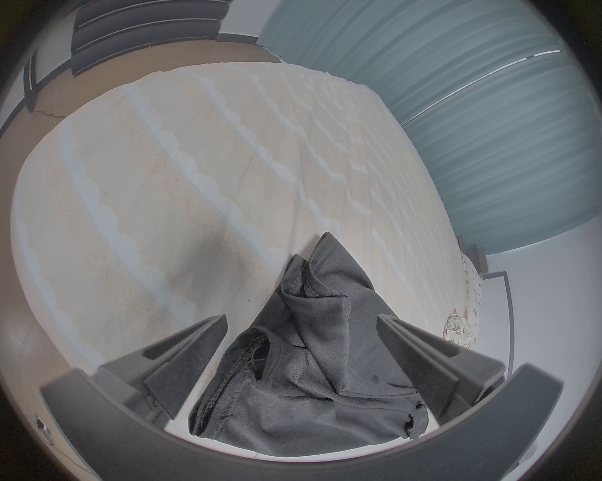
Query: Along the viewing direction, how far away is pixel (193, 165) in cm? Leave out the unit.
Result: 11.7
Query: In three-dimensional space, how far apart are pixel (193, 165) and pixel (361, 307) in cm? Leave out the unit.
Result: 21.7
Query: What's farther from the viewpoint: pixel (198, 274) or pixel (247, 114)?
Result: pixel (247, 114)
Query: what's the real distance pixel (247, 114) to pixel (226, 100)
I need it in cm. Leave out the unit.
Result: 3.3
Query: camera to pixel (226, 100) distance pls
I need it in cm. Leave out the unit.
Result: 14.5
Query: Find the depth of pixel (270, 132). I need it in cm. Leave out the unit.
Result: 17.6
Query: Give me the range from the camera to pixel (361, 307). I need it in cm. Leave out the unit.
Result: 16.7
